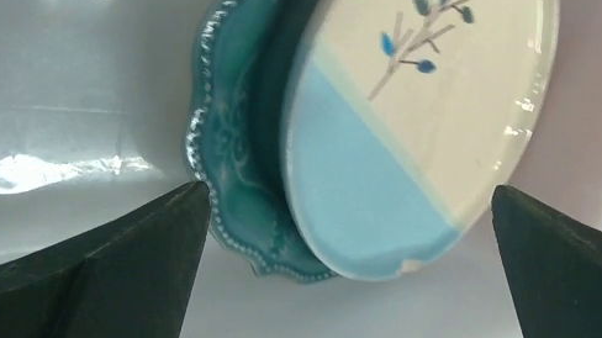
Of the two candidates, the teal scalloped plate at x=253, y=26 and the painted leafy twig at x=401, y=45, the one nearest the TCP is the teal scalloped plate.
